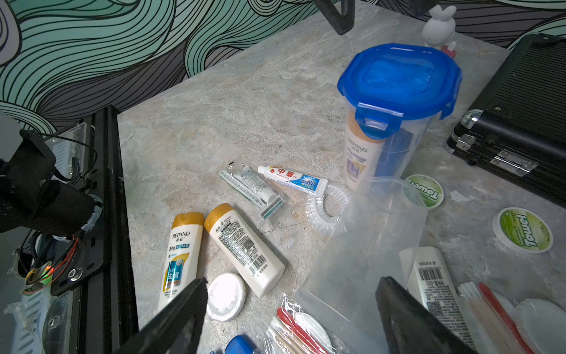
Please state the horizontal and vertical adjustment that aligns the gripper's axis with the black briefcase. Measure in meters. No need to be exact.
right by 0.24 m and up by 0.03 m

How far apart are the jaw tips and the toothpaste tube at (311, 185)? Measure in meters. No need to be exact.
0.19 m

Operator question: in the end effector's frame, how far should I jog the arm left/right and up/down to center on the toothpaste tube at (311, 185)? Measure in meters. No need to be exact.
right by 0.03 m and down by 0.05 m

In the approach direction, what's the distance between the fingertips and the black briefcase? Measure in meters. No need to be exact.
0.15 m

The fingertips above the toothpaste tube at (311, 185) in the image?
no

